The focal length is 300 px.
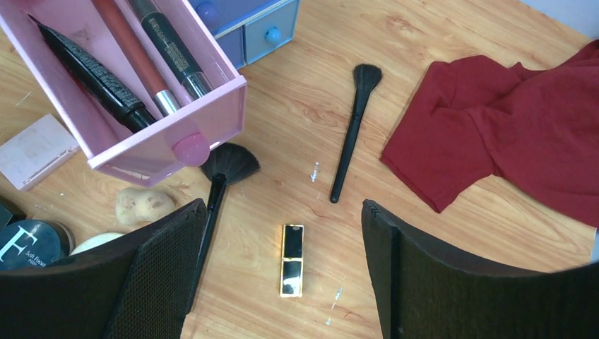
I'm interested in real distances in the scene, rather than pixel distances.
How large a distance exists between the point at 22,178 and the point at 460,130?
50.3 centimetres

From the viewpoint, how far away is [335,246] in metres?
0.353

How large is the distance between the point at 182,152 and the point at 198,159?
0.51 inches

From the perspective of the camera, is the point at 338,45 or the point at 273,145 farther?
the point at 338,45

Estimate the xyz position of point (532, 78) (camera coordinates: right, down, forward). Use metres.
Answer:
(0.315, -0.119, 0.401)

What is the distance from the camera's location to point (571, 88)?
39.9 centimetres

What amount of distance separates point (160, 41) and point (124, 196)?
0.176m

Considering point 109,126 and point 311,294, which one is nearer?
point 109,126

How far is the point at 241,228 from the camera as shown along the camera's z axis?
344 mm

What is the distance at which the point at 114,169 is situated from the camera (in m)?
0.132

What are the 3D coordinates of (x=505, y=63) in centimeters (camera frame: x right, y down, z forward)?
(31.1, -15.5, 44.8)

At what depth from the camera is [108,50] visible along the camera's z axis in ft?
0.651

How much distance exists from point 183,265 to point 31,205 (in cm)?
31.4

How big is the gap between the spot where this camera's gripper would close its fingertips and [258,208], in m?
0.208

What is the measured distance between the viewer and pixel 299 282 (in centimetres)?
31.7

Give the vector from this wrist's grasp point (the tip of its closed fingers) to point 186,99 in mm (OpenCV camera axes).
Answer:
(-65, -63, 47)

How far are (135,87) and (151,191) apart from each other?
15.3 centimetres

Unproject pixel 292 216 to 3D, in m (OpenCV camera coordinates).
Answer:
(-0.005, 0.057, 0.354)

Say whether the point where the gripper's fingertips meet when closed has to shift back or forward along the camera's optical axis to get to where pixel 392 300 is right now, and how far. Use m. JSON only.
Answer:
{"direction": "back", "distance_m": 0.050}

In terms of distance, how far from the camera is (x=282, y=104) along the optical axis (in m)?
0.385

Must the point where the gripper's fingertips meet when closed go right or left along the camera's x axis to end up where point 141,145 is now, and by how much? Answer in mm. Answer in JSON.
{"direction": "left", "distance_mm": 60}

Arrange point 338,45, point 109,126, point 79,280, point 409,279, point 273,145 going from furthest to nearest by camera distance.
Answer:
point 338,45 > point 273,145 > point 109,126 > point 409,279 > point 79,280

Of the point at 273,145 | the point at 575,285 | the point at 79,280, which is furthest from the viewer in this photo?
the point at 273,145

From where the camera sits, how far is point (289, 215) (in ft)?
1.162

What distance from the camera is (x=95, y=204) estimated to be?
0.328 meters

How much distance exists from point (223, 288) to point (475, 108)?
38.1cm

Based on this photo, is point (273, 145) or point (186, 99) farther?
point (273, 145)
